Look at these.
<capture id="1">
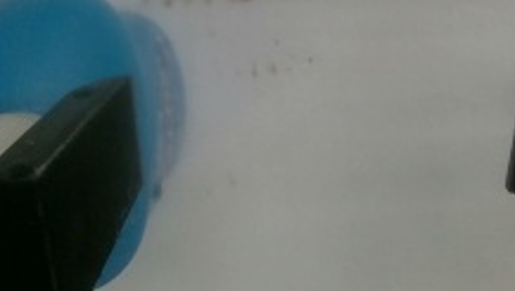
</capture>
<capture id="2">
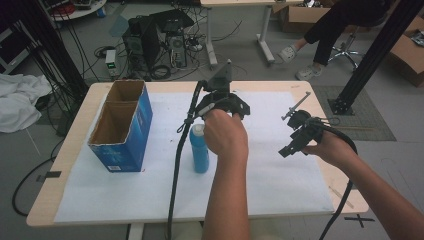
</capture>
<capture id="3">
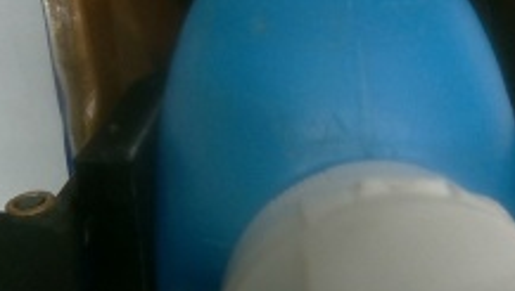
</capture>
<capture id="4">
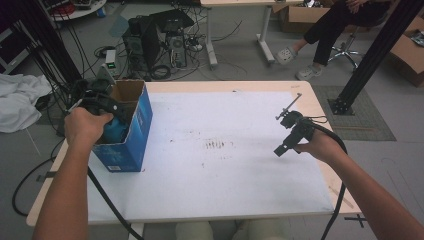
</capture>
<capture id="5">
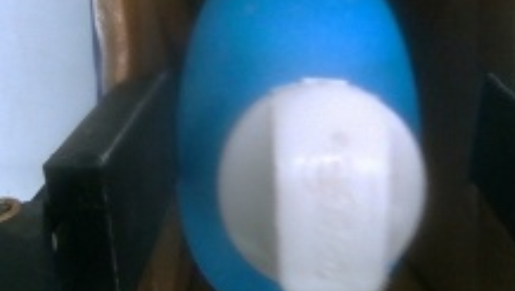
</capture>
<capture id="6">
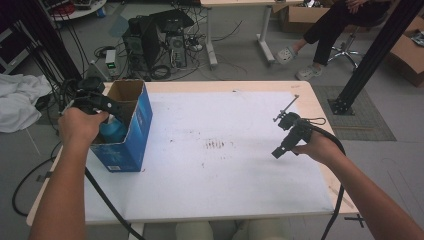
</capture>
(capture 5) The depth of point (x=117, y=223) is 7.4 centimeters.
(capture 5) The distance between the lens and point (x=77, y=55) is 27.3 centimeters.
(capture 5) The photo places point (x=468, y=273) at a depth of 14.7 centimeters.
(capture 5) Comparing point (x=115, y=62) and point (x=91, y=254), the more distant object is point (x=115, y=62).
